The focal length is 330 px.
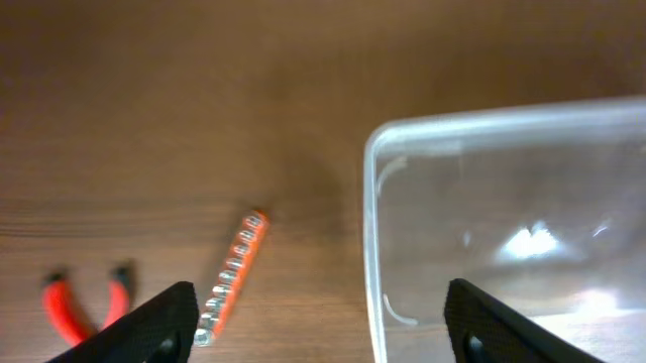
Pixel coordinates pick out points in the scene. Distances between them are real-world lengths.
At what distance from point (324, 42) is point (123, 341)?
27.4 centimetres

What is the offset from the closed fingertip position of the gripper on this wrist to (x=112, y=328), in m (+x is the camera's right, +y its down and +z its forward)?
(-0.042, -0.004, -0.029)

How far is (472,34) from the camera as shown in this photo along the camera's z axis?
0.939ft

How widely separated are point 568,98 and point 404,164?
0.517 ft

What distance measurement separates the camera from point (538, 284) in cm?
29.0

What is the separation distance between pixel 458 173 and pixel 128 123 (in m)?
0.295

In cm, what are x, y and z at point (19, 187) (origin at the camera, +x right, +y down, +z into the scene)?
(-27.1, 0.4, 28.9)

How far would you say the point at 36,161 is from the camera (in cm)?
28.8

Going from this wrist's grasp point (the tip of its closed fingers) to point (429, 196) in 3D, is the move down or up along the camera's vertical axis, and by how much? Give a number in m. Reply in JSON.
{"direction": "up", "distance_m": 0.022}

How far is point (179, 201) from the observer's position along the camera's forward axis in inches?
11.37

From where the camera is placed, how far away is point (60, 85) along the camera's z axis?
287mm

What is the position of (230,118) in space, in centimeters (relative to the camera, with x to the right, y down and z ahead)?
(-8.2, -5.6, 28.7)

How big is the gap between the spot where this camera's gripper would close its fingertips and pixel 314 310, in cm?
21.1

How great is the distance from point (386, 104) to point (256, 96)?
113mm

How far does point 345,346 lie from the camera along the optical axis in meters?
0.291

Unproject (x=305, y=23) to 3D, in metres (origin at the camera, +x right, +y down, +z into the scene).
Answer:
(-0.017, -0.139, 0.286)

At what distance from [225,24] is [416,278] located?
0.280 metres

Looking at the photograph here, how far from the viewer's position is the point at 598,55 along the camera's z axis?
0.939 feet

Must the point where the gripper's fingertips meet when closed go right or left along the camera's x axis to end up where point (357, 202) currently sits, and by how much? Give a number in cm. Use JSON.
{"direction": "right", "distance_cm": 3.0}

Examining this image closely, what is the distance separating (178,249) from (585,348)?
375 mm

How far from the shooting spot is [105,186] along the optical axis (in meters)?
0.289

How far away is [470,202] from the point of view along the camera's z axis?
28.9 centimetres
